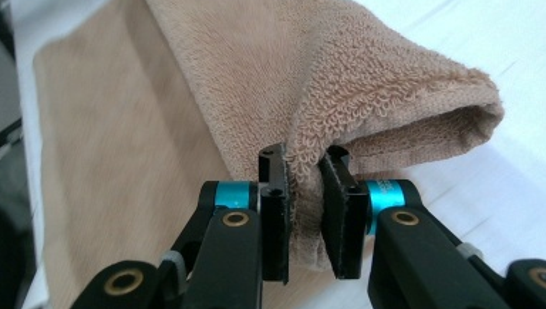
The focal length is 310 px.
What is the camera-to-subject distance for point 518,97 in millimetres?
160

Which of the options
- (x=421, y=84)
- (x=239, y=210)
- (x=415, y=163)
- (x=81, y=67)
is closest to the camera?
(x=239, y=210)

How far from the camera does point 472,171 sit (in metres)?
0.15

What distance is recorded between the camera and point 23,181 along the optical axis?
1.240ft

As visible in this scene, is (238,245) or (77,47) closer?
(238,245)

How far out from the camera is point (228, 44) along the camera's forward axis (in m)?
0.19

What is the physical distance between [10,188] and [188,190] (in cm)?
33.0

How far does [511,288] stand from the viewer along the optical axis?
0.05 metres

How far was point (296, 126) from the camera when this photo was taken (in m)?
0.10

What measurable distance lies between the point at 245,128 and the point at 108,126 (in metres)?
0.15

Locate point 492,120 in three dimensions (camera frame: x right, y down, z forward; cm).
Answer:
(7.5, -1.2, 10.7)

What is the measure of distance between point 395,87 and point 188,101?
0.560 feet

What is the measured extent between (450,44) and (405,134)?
0.09 m

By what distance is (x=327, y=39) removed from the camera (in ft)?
0.42

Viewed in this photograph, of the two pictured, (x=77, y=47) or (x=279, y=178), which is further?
(x=77, y=47)

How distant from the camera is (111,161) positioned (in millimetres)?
232

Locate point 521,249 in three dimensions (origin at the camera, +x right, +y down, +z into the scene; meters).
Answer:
(0.107, 0.041, 0.133)

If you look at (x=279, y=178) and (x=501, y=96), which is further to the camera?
(x=501, y=96)

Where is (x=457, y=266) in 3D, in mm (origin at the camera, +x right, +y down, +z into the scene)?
(32, 20, 54)

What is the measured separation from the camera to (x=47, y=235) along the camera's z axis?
0.22 metres

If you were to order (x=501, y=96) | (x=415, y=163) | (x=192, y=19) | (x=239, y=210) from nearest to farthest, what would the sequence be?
1. (x=239, y=210)
2. (x=415, y=163)
3. (x=501, y=96)
4. (x=192, y=19)

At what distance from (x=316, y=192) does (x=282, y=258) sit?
0.03 m

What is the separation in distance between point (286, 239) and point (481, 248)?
4.29 inches
